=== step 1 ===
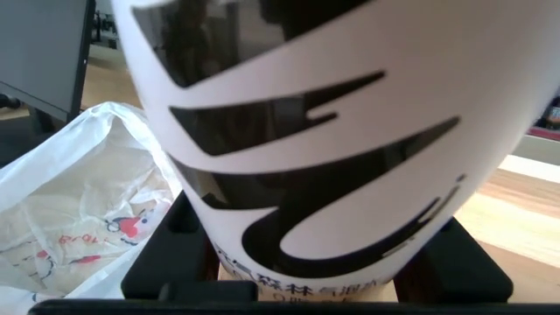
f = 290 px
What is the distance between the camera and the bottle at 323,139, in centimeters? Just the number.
4.3
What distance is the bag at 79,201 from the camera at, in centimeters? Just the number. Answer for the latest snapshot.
36.2
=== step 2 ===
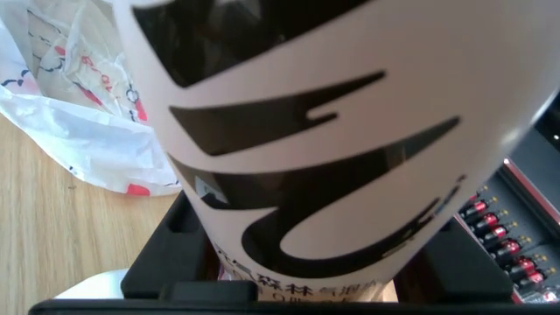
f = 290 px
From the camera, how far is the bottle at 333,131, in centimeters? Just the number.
4.3
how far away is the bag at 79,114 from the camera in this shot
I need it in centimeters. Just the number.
19.6
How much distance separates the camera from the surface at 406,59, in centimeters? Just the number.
3.7
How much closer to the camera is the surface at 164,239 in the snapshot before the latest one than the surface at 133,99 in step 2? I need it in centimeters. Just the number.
22.3
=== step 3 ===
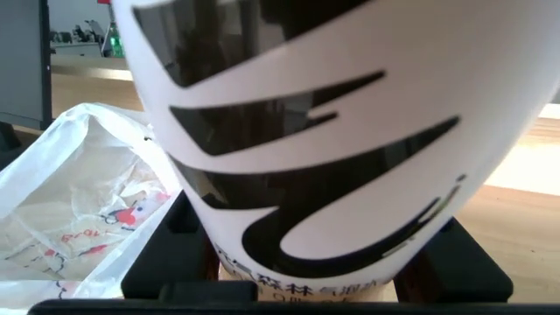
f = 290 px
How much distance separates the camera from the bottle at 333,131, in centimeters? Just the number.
4.2
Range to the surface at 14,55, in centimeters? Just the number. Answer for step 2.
19.1
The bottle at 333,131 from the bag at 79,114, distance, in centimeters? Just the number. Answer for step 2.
21.3
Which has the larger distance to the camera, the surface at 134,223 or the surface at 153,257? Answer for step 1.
surface at 134,223
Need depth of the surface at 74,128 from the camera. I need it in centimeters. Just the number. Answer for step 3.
36.3
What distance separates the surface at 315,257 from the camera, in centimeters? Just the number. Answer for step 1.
6.1
